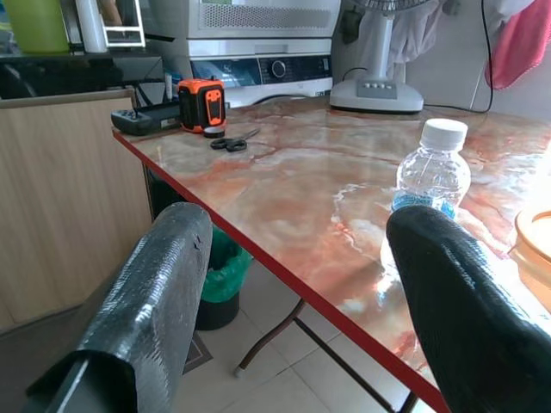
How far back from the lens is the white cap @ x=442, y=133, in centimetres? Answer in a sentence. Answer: From the lens, the white cap @ x=442, y=133 is about 24.8 centimetres away.
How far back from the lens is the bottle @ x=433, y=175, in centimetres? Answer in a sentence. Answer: From the lens, the bottle @ x=433, y=175 is about 26.0 centimetres away.
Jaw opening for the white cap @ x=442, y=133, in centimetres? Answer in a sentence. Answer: The true width of the white cap @ x=442, y=133 is 2.9 centimetres.
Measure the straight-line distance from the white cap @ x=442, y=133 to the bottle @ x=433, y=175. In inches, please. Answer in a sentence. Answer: In the real scene, the white cap @ x=442, y=133 and the bottle @ x=433, y=175 are separated by 1.2 inches, point to point.
